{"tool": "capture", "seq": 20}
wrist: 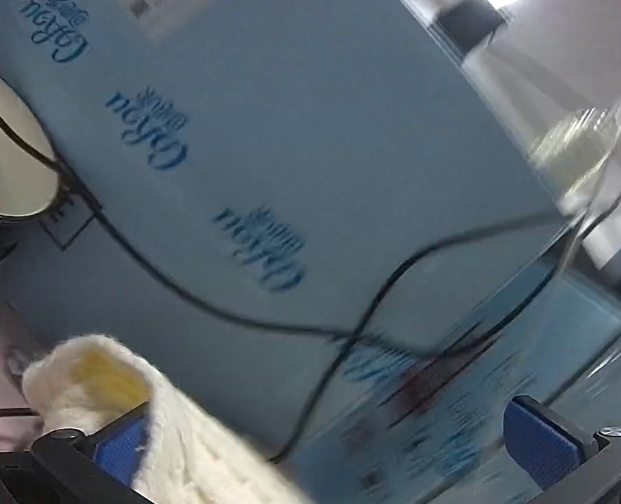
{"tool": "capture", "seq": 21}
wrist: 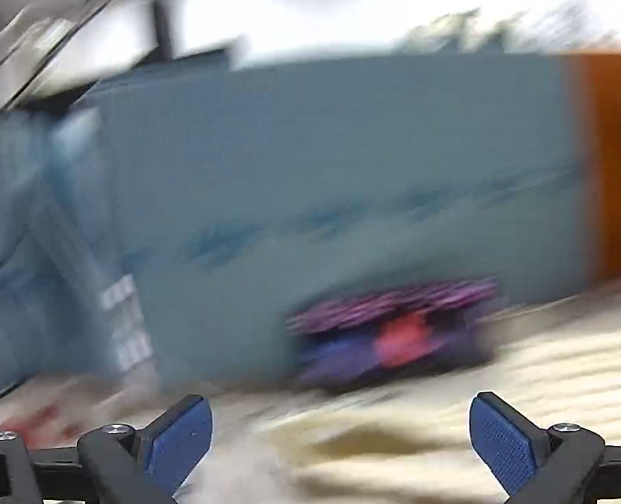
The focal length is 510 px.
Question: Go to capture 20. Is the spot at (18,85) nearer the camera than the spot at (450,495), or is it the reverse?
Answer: Closer: the spot at (18,85)

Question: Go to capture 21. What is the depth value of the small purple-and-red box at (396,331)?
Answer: I'd say 40.9 centimeters.

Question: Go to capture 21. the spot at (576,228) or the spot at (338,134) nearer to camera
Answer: the spot at (338,134)

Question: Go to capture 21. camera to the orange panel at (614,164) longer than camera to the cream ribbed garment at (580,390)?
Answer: yes

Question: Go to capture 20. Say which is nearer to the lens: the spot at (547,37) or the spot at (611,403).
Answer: Going with the spot at (611,403).

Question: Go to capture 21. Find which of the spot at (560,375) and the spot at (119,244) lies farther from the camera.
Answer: The spot at (119,244) is the more distant one.

